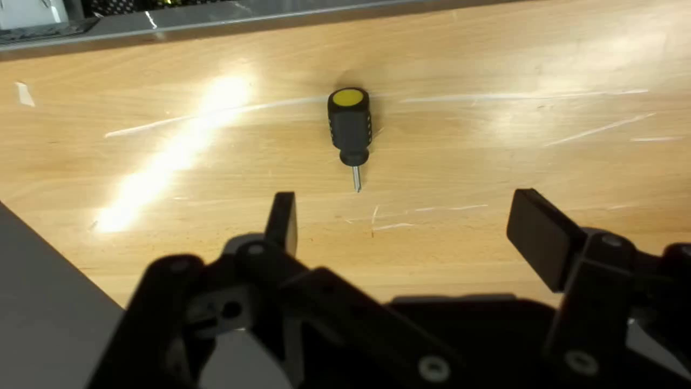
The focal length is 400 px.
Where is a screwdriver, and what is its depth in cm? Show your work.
Position in the image: (350, 127)
Edges: (332, 141), (372, 137)
Span in the image = sqrt((372 - 332)^2 + (141 - 137)^2) = 40 px
Real span: about 2.9 cm
Depth = focal length * real span / span in the image = 400 * 2.9 / 40 = 29.0 cm
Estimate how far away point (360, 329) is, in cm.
7.7
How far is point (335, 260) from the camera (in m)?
0.424
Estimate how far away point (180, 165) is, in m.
0.352
